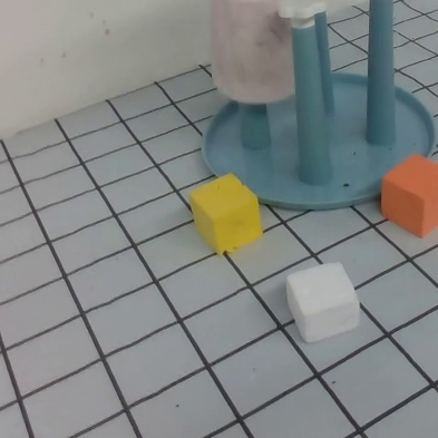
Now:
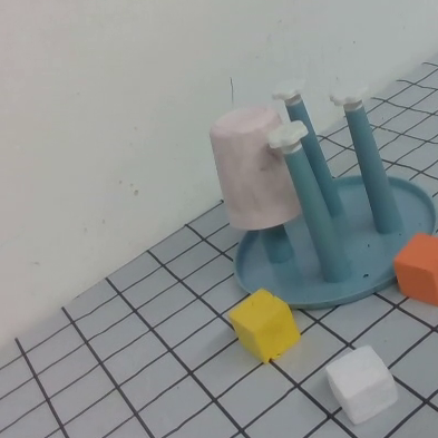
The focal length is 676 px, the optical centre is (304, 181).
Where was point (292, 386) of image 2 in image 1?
[244, 285]
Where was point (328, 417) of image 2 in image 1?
[278, 327]
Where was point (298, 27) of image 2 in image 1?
out of view
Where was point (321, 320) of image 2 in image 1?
[288, 222]
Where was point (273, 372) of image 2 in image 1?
[225, 266]
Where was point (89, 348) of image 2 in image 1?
[24, 192]
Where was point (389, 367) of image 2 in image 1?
[355, 289]
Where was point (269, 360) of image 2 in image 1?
[223, 252]
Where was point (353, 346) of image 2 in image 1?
[319, 258]
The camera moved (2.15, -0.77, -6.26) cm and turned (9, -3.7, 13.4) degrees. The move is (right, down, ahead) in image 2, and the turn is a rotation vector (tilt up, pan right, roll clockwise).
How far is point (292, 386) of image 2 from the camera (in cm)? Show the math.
In image 1: (244, 285)
Lens distortion: small
Without the rotation = (244, 285) rotated by (-9, 3.7, -13.4) degrees = (325, 402)
Parallax in x = 325 - 292 = 33 px
Pixels from centre = 325 - 304 = 21 px
Depth = (focal length · move right - pixels from centre · move ahead) / parallax = (676 · 2.15 - 21 · (-6.26)) / 33 = (1453.4 - (-131.46)) / 33 = 1584.86 / 33 = 48.0 cm
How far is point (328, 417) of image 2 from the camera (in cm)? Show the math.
In image 1: (278, 327)
Lens distortion: small
Without the rotation = (278, 327) rotated by (-9, 3.7, -13.4) degrees = (370, 439)
Parallax in x = 370 - 328 = 42 px
Pixels from centre = 370 - 304 = 66 px
Depth = (focal length · move right - pixels from centre · move ahead) / parallax = (676 · 2.15 - 66 · (-6.26)) / 42 = (1453.4 - (-413.16)) / 42 = 1866.56 / 42 = 44.4 cm
